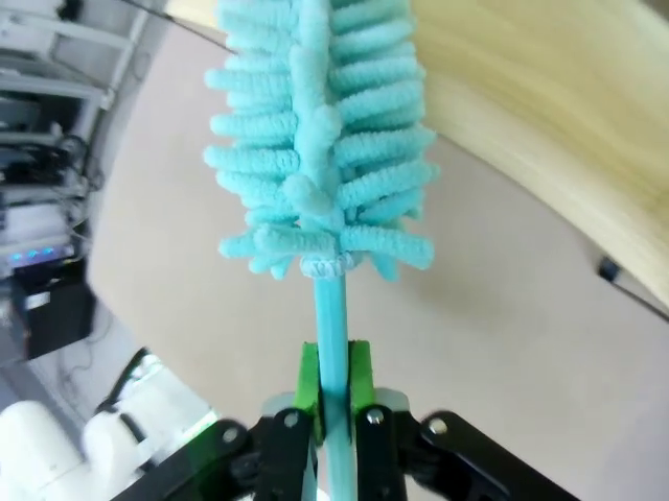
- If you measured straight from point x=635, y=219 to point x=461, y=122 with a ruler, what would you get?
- ~0.104 m
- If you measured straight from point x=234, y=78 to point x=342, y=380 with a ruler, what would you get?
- ~0.100 m
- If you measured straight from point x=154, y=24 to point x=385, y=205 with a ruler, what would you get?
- ~1.944 m
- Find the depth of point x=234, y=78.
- ~0.100 m
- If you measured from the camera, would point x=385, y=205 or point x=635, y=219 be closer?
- Point x=385, y=205
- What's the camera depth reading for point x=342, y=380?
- ~0.119 m
